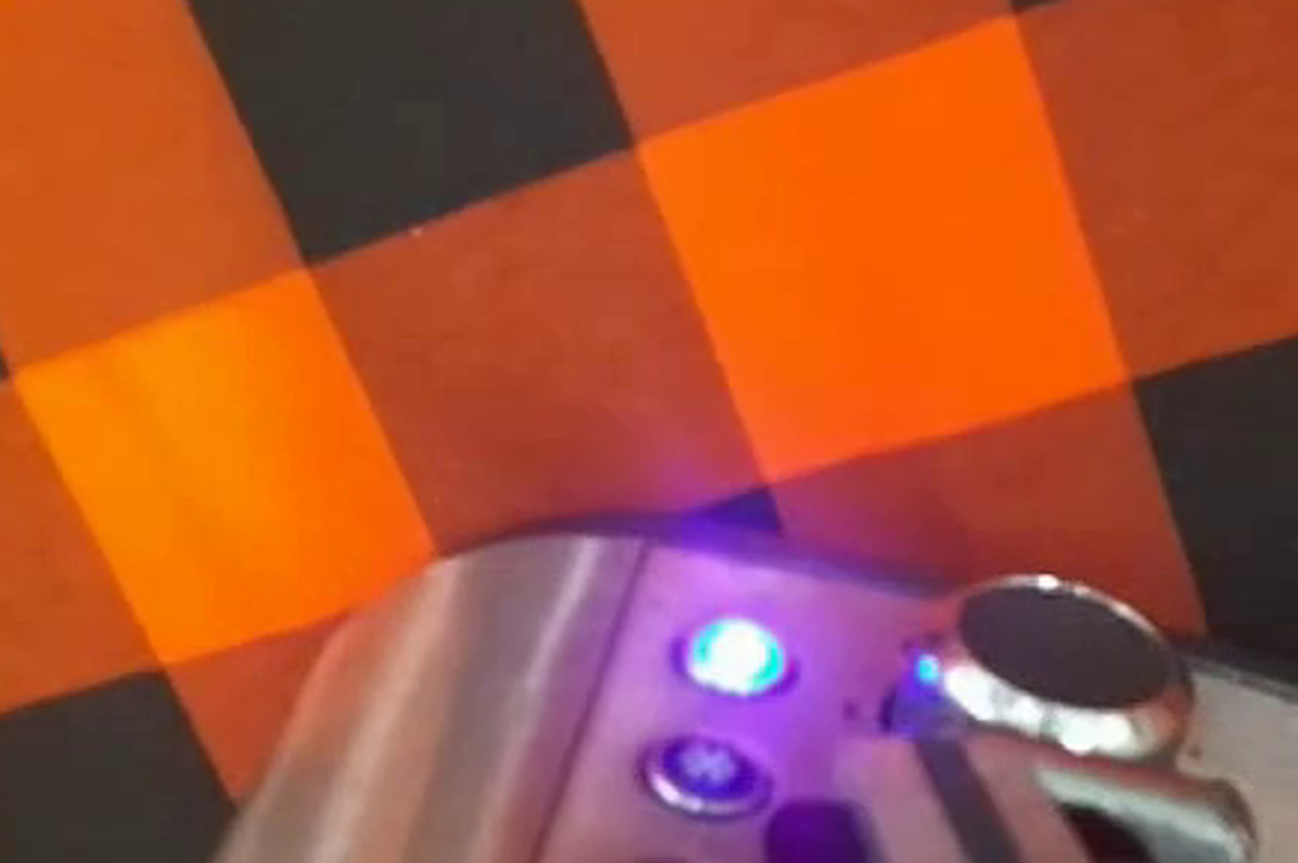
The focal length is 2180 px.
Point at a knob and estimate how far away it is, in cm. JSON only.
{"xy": [1049, 668], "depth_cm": 19.7}
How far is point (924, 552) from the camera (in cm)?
24.4
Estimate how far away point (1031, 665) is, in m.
0.197
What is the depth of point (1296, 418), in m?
0.227
